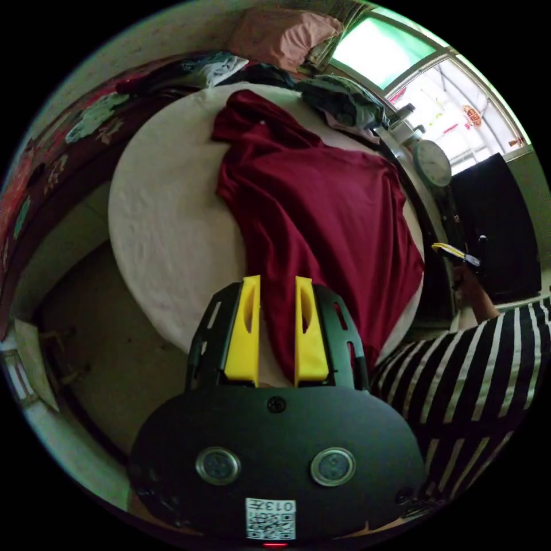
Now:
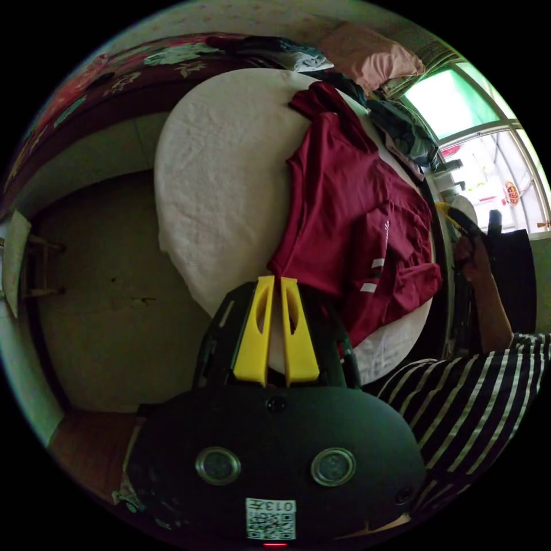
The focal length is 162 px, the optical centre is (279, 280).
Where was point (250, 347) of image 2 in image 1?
moved
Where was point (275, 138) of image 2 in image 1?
[210, 190]
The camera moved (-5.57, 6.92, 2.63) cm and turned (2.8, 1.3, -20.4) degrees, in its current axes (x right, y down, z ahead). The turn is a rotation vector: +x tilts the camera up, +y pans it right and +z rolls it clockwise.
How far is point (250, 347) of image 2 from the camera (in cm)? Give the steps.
Same point in image 1: it moved, so can't triangulate
Depth ~ 7.2 cm
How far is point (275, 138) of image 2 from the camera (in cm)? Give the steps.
Same point in image 1: (210, 190)
Lens distortion: too large to triangulate
Depth ~ 20.9 cm
